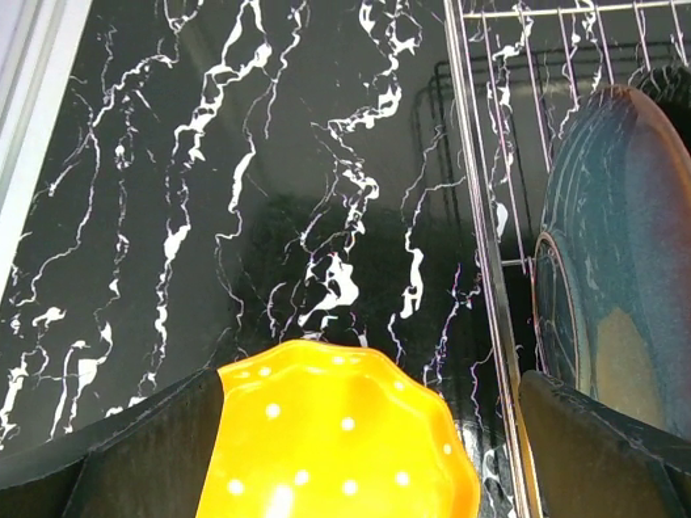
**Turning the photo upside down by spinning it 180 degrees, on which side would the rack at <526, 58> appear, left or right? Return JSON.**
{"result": "left"}

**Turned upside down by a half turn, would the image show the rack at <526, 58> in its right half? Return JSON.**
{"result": "no"}

